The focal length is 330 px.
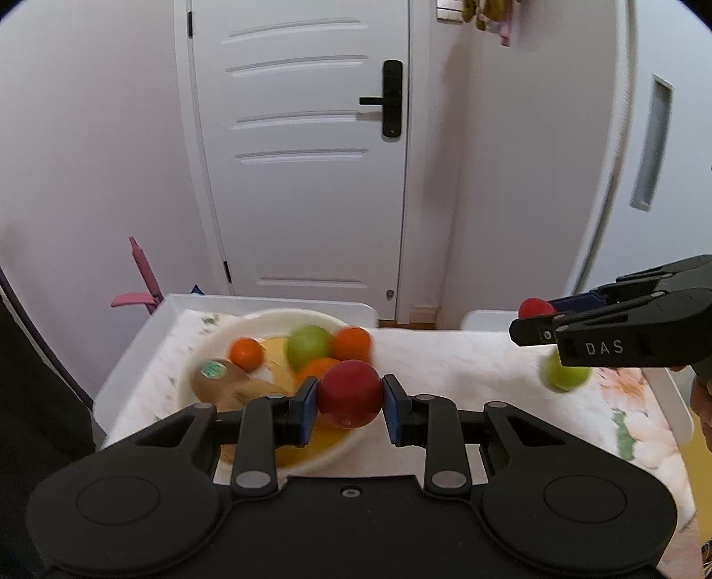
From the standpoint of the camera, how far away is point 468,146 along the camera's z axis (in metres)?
0.915

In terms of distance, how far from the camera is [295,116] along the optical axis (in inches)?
38.89

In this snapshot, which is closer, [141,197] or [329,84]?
[141,197]

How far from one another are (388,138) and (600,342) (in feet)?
3.548

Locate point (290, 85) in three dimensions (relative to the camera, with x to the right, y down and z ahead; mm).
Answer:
(-207, -744, 920)

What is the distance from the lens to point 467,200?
98.7cm

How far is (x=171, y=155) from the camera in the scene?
0.962 meters

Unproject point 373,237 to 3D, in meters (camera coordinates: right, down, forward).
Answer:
(0.080, -0.271, 1.263)

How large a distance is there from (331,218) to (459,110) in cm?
62.0

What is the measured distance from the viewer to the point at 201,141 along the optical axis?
41.19 inches

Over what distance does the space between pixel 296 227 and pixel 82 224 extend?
801mm

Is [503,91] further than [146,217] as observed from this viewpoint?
No

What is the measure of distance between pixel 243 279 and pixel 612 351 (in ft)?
4.837

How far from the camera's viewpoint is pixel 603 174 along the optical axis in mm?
304

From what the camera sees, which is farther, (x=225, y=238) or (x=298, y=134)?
(x=225, y=238)

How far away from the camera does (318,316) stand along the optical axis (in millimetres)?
362

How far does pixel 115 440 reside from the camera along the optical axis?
248 millimetres
